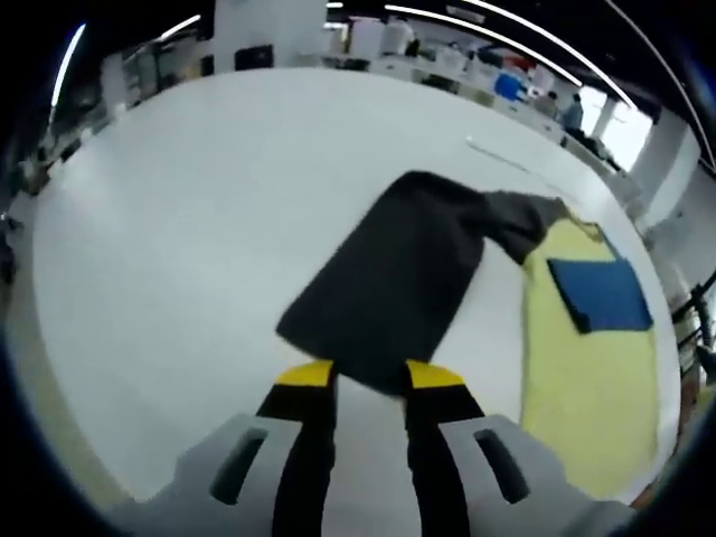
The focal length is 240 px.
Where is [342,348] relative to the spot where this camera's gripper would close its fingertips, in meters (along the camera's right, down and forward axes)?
(-0.012, -0.003, 0.007)

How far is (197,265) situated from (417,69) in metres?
2.328

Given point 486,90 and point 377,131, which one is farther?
point 486,90

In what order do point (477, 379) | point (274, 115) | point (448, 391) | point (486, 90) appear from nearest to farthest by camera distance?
point (448, 391)
point (477, 379)
point (274, 115)
point (486, 90)

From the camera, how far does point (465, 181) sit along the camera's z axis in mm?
274

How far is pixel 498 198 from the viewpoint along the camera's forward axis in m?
0.249

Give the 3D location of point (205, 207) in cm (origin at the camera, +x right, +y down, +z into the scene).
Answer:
(-16.6, -6.0, 19.8)

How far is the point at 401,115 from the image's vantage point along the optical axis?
404mm

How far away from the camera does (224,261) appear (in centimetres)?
16.2

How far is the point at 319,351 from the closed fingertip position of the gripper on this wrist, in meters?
0.025

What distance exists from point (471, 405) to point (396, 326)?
0.077 meters

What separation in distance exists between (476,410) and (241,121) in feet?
1.752

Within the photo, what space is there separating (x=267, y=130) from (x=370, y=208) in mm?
271

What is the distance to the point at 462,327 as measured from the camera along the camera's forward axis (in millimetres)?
151

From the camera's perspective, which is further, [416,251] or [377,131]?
[377,131]

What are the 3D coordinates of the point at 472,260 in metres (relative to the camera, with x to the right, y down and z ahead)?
(0.087, -0.005, 0.183)

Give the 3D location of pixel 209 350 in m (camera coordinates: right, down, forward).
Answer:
(-0.099, 0.053, 0.119)

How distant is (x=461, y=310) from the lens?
158 millimetres

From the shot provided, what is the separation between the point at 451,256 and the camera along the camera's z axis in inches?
7.09

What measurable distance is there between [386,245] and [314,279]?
0.059 m

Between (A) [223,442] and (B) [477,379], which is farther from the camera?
(B) [477,379]

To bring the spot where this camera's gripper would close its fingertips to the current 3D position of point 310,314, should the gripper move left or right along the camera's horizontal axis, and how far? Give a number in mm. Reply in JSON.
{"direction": "left", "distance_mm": 32}

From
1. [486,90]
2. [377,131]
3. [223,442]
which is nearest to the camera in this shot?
[223,442]

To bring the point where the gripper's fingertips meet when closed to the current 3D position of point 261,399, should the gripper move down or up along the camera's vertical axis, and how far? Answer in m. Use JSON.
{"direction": "down", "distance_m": 0.024}

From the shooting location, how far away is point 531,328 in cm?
15.1

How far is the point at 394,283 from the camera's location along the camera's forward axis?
0.161 meters

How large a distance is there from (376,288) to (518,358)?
118mm
